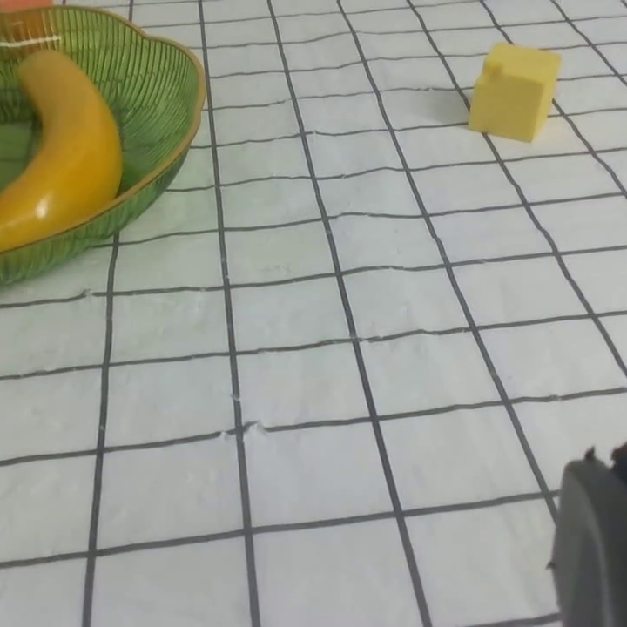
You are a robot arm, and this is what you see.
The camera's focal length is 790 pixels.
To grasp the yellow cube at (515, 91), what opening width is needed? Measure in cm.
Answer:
4.1 cm.
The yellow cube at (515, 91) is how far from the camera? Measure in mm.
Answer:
400 mm.
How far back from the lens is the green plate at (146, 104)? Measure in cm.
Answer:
43.3 cm.
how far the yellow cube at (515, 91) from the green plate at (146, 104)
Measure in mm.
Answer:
195 mm.
